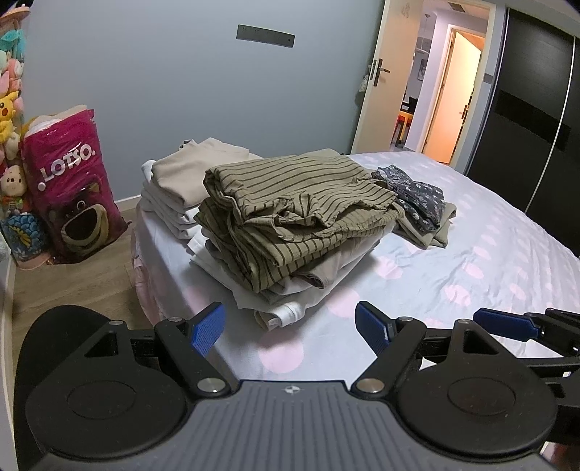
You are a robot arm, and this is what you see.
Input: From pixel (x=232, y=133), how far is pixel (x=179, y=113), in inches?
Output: 15.8
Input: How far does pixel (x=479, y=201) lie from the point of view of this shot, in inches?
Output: 44.5
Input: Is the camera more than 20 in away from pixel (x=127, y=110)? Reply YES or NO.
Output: YES
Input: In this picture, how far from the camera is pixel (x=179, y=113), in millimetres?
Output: 1319
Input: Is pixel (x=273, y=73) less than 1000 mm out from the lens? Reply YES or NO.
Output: NO
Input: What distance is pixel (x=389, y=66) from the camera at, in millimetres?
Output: 1981
